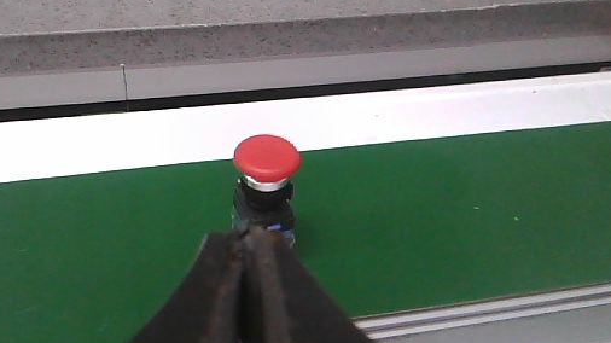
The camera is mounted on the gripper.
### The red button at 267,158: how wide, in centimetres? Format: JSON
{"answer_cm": 3.6}

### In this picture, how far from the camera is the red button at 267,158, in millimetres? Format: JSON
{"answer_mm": 322}

